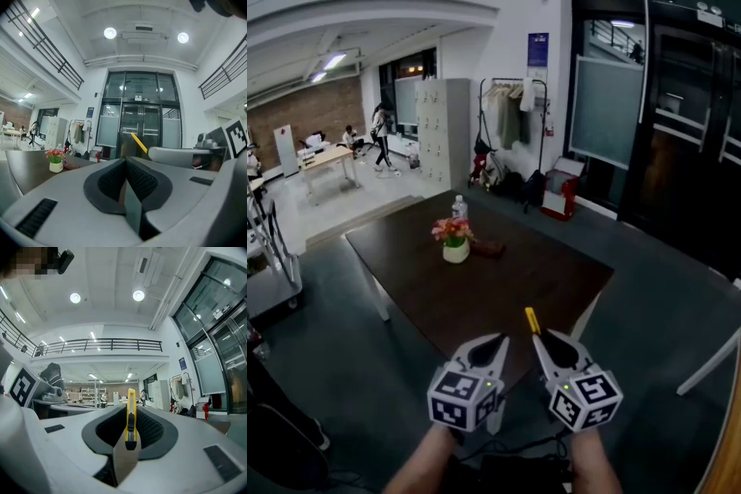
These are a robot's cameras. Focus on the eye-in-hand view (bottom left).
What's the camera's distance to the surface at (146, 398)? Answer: 6.15 m
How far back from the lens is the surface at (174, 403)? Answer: 2.18 m
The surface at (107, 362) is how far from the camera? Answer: 2.99 m
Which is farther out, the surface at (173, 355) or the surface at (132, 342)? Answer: the surface at (132, 342)
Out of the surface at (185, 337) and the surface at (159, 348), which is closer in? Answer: the surface at (185, 337)
